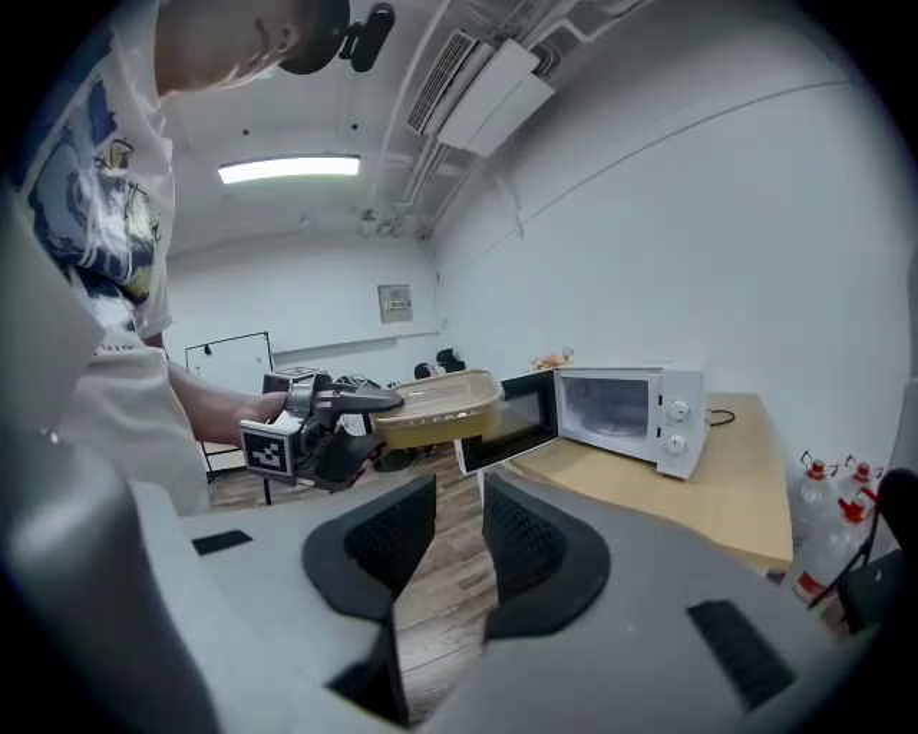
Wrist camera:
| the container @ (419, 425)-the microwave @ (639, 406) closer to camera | The container. |
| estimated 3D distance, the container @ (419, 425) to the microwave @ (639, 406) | 0.66 meters. |
